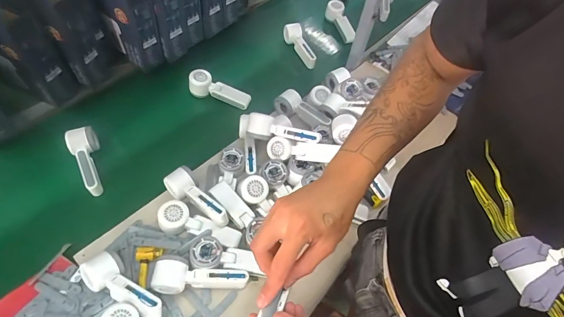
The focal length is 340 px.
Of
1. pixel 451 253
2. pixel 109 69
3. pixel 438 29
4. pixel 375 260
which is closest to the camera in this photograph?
pixel 451 253

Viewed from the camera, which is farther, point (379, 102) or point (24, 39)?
point (24, 39)

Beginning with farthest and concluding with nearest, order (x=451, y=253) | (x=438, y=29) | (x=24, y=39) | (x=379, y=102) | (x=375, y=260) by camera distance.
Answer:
(x=24, y=39)
(x=375, y=260)
(x=379, y=102)
(x=438, y=29)
(x=451, y=253)

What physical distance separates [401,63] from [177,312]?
22.69 inches

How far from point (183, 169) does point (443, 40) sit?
0.54 m

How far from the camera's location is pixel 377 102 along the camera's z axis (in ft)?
1.50

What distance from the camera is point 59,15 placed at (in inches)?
29.45

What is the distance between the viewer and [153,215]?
713mm

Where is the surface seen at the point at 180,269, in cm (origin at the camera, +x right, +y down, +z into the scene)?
(-18.2, 19.9, 61.3)

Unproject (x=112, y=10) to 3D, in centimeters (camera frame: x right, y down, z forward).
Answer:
(-41.9, -36.4, 84.4)

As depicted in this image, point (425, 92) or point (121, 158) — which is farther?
point (121, 158)

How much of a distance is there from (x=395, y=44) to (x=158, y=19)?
73.3 centimetres

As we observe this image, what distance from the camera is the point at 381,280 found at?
1.771 ft

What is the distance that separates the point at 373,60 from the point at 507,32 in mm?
830

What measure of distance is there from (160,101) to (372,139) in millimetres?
686

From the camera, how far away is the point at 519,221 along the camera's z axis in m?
0.26

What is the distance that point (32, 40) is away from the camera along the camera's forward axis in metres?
0.73

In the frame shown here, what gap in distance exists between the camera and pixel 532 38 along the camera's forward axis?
0.23 m

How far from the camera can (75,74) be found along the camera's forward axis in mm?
842

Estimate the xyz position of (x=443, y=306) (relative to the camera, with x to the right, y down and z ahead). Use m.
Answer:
(0.175, 0.160, 0.370)

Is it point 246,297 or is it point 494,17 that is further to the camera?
point 246,297

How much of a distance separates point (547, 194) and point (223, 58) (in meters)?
0.97

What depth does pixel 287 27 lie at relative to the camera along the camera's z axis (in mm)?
1065
